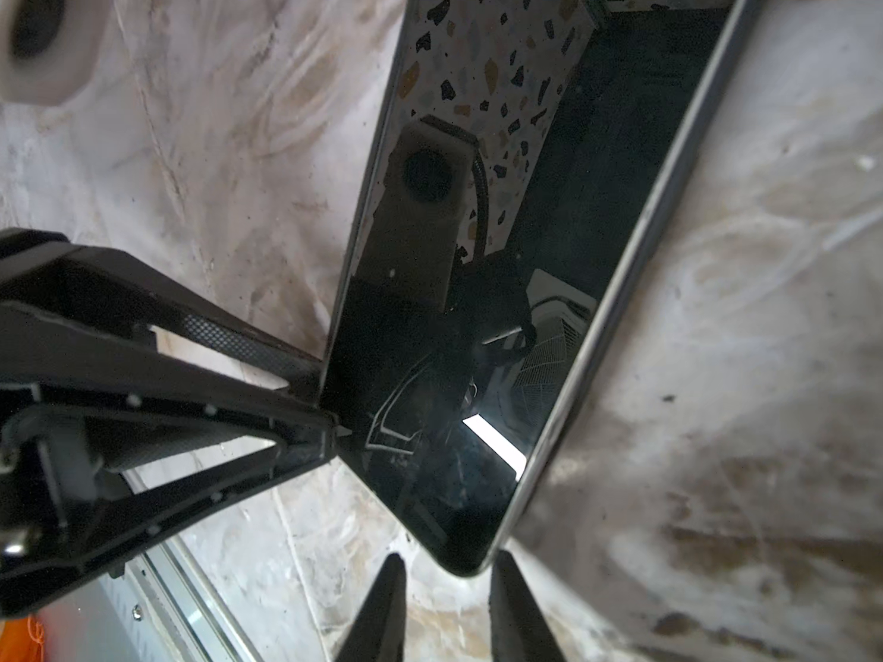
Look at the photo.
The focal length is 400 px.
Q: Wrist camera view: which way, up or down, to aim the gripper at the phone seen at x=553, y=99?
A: up
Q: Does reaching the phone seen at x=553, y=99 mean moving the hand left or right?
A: right
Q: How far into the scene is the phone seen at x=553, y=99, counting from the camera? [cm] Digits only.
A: 8.6
